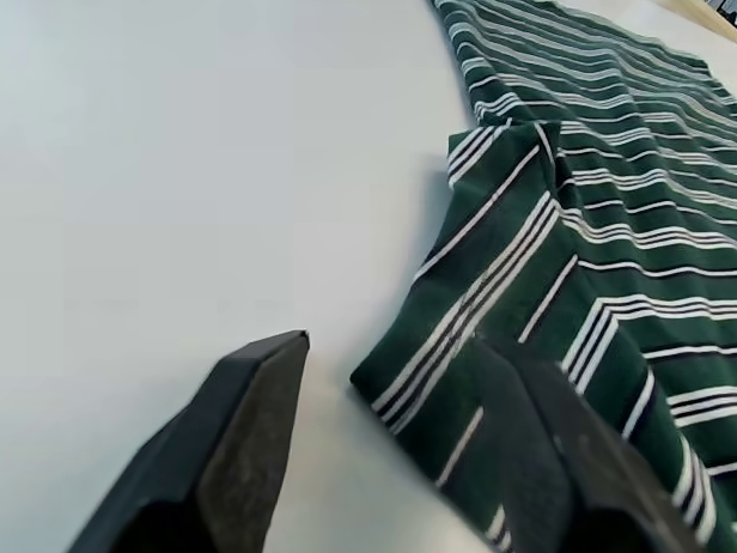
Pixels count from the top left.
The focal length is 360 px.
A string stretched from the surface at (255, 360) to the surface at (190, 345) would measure 4 cm.
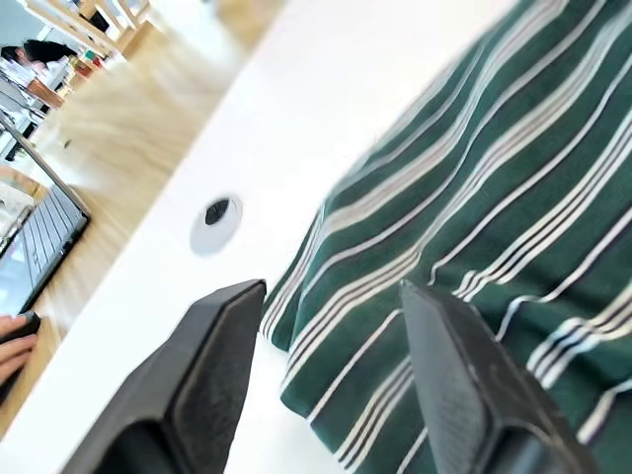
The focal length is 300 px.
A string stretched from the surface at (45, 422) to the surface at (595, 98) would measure 46 cm.
